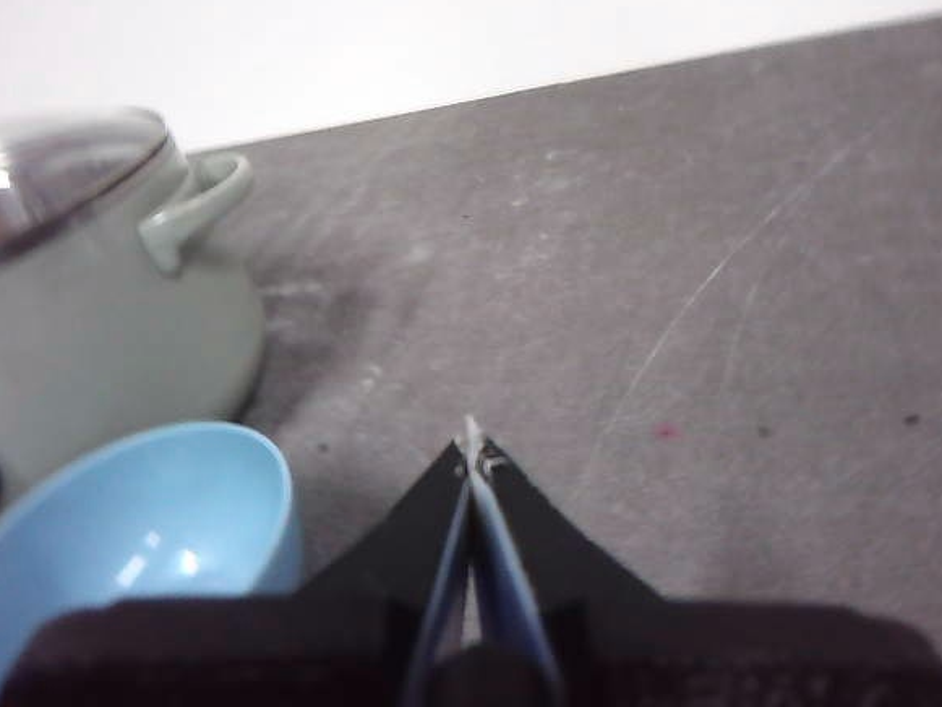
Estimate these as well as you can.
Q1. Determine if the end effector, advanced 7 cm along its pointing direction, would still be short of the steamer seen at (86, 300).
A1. yes

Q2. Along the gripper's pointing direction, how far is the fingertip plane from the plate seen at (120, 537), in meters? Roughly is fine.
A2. About 0.12 m, forward only.

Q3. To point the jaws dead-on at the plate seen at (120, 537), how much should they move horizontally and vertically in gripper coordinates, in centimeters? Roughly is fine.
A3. The gripper should go 14 cm to the left and 11 cm down.

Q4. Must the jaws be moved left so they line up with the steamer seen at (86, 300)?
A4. yes

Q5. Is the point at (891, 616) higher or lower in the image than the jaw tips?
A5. In the image, the point at (891, 616) appears lower than the jaw tips.

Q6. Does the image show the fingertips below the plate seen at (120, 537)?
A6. No.

